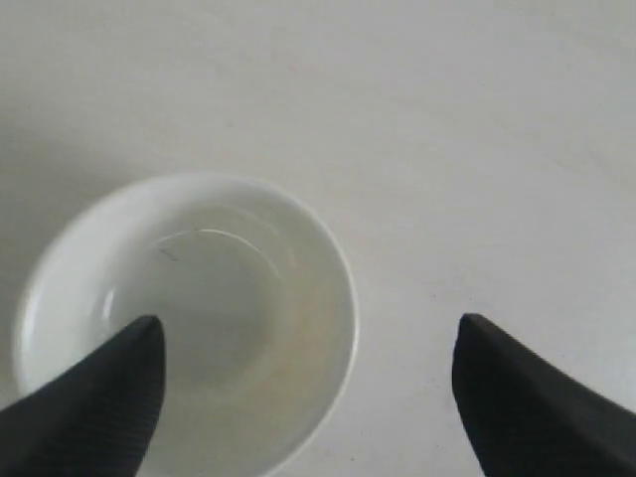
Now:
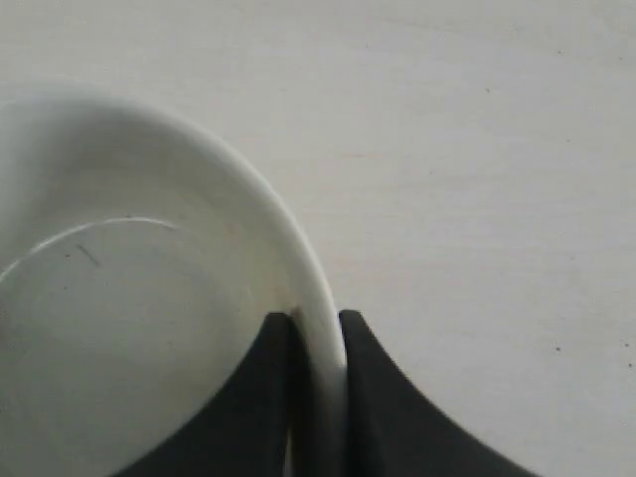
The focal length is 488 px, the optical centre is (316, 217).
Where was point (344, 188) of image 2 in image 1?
[339, 192]
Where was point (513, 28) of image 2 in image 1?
[446, 116]
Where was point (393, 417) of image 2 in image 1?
on the gripper
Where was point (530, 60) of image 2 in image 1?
[452, 137]
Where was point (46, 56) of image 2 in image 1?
[166, 75]
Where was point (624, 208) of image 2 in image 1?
[487, 229]
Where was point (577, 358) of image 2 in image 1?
[449, 308]
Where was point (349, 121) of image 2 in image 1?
[347, 153]
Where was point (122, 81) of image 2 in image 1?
[214, 102]
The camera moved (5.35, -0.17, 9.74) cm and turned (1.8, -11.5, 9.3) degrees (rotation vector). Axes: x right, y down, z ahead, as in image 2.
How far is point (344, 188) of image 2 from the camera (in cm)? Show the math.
Match in image 1: (339, 192)
Lens distortion: small
Corrected for the turn = (339, 192) rotated by (-1.8, 11.5, -9.3) degrees = (436, 195)
Disparity in x = 436 - 344 = 92 px
Pixels from centre = 436 - 316 = 120 px
Depth = (focal length · move right - pixels from centre · move ahead) / disparity = (488 · 5.35 - 120 · 9.74) / 92 = (2610.8 - 1168.8) / 92 = 1442 / 92 = 15.7 cm
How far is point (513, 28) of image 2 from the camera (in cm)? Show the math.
Match in image 1: (446, 116)
Lens distortion: small
Corrected for the turn = (446, 116) rotated by (-1.8, 11.5, -9.3) degrees = (538, 96)
Disparity in y = 96 - 28 = 68 px
Pixels from centre = 96 - 217 = -121 px
Depth = (focal length · move down - pixels from centre · move ahead) / disparity = (488 · (-0.17) - (-121) · 9.74) / 68 = (-82.96 - (-1178.54)) / 68 = 1095.58 / 68 = 16.1 cm
